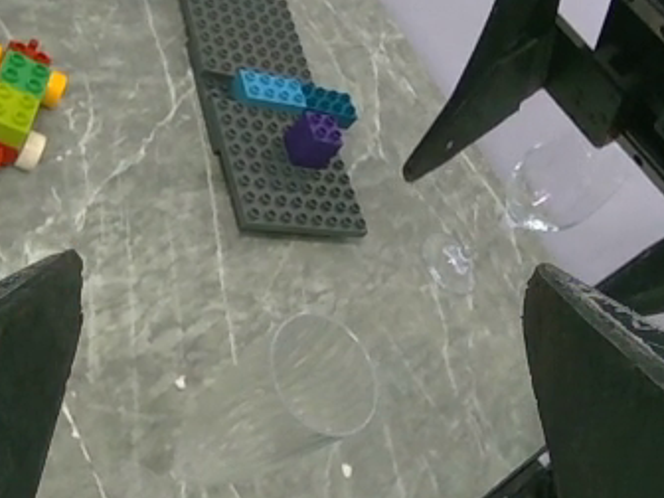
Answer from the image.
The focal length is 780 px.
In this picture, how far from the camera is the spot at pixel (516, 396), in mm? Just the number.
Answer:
726
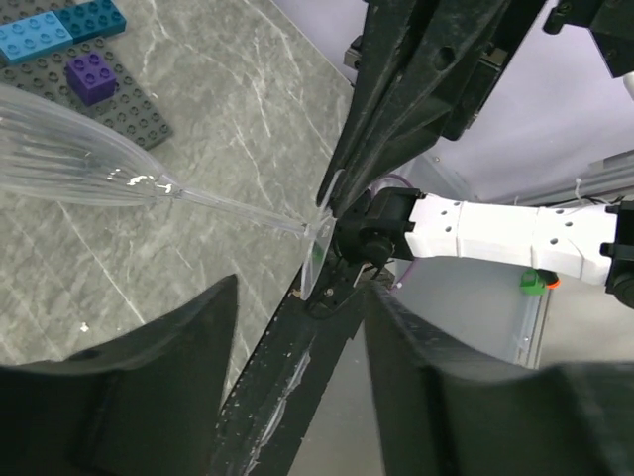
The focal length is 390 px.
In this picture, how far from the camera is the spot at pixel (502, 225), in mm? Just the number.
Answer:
397
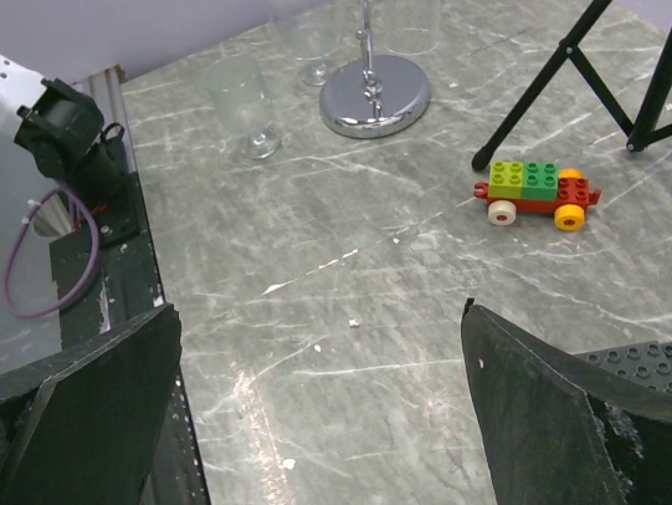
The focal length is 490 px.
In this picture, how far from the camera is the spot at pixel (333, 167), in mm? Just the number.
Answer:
602
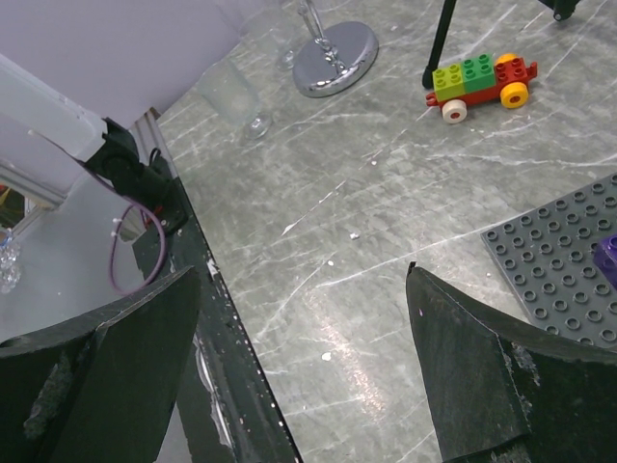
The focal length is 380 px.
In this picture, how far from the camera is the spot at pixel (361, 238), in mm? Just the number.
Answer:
444
